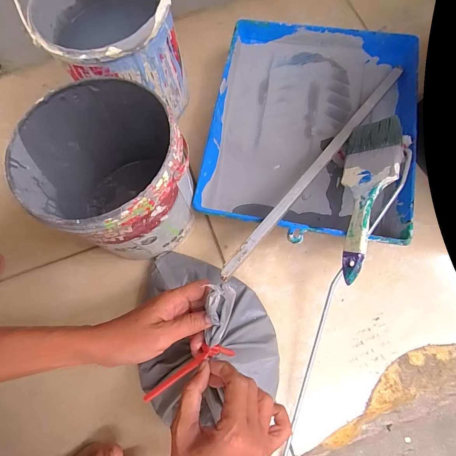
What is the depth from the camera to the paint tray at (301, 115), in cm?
49.1
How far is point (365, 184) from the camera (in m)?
0.383
